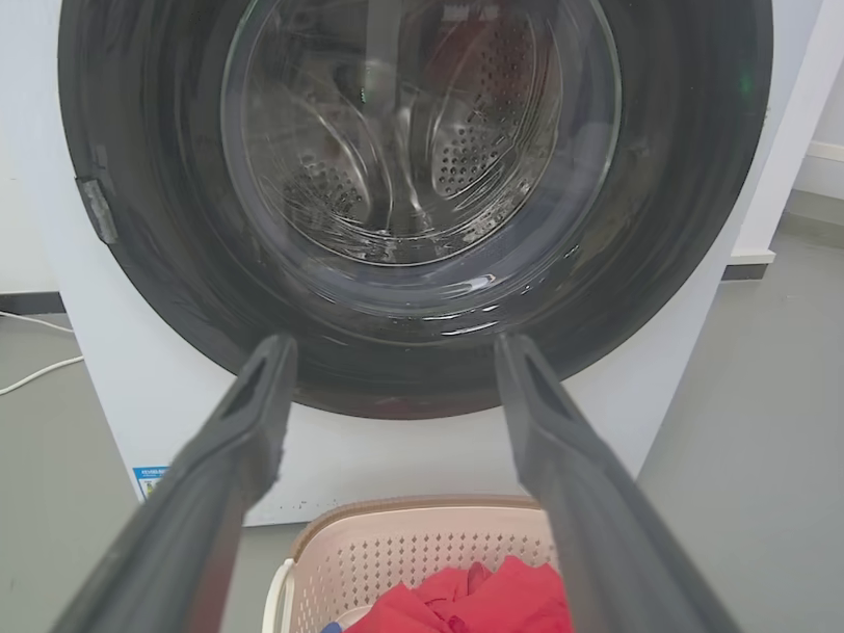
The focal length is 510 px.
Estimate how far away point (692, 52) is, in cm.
34.6
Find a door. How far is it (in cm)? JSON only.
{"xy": [396, 347], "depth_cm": 45.7}
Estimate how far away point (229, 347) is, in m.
0.432
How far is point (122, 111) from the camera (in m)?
0.336
